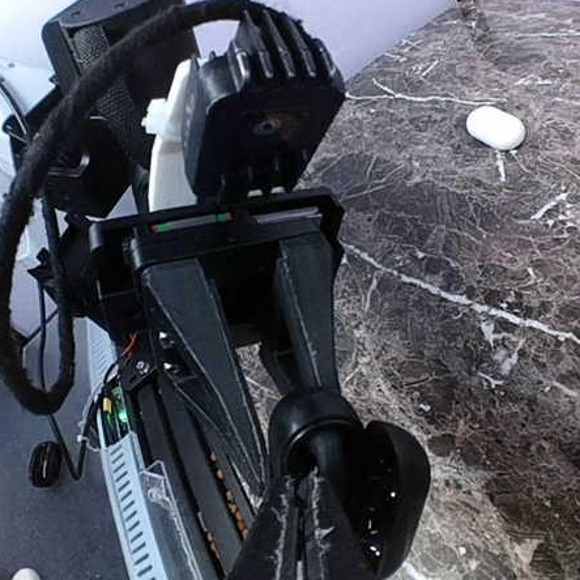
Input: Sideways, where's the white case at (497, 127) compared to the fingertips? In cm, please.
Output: 18.2 to the right
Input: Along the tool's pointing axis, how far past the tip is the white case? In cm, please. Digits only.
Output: 32.9
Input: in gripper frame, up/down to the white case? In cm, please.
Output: 4.4 up
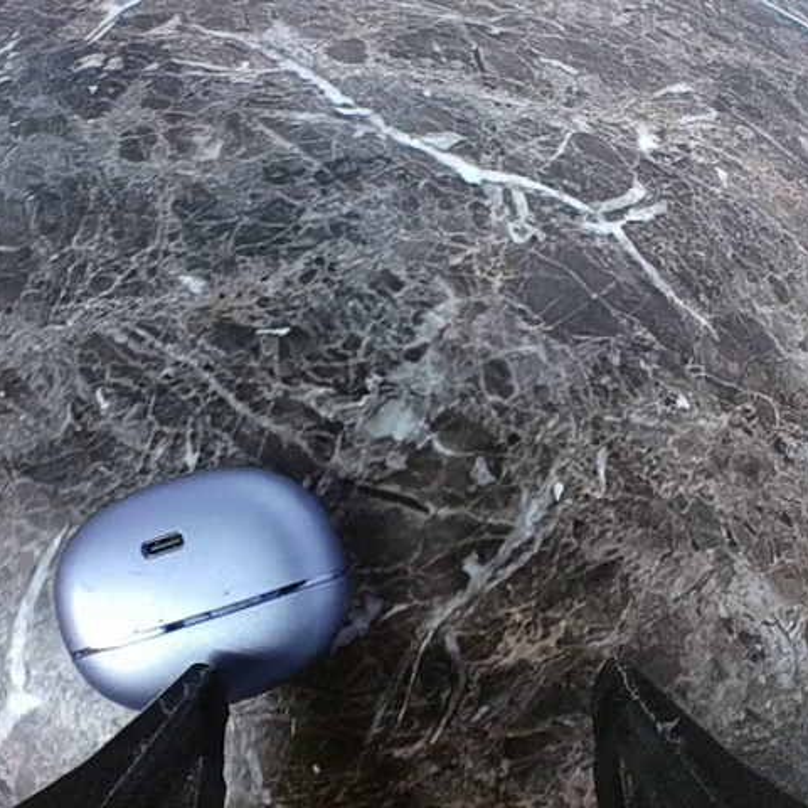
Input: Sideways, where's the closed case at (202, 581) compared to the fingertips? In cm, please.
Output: 3.8 to the left
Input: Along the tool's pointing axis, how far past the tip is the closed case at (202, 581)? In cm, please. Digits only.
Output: 1.3
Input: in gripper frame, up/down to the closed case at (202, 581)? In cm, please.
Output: 1.5 up
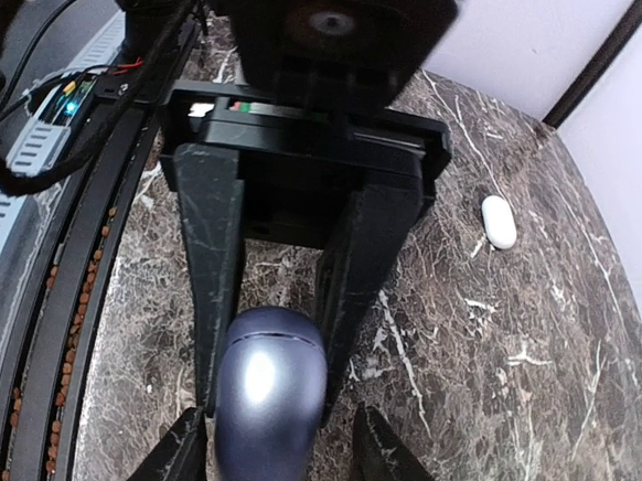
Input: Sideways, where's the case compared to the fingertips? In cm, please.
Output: 0.3 to the left
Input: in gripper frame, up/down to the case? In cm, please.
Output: 2.0 up
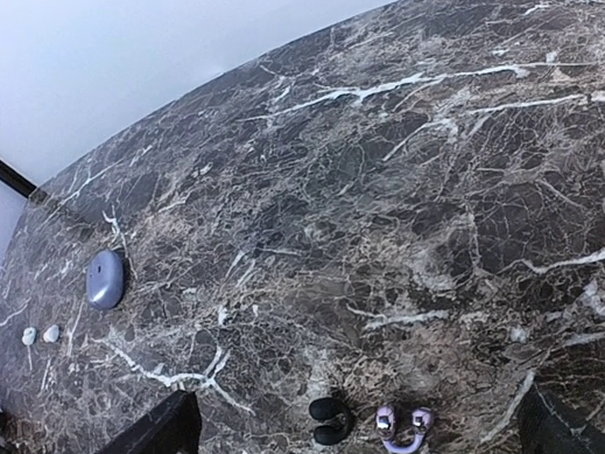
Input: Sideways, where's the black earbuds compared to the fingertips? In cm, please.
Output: 1.6 to the left
